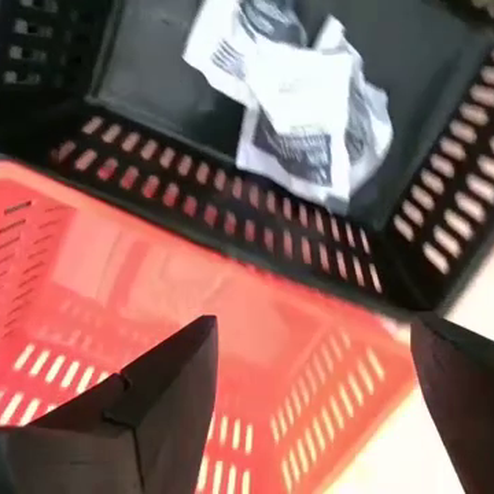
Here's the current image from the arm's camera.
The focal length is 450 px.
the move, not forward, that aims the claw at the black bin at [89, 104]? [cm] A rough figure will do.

8 cm to the left and 5 cm up.

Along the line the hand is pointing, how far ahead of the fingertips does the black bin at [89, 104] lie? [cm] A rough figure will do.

The black bin at [89, 104] is 7 cm ahead.

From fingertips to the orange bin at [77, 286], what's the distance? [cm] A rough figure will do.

13 cm in a straight line.

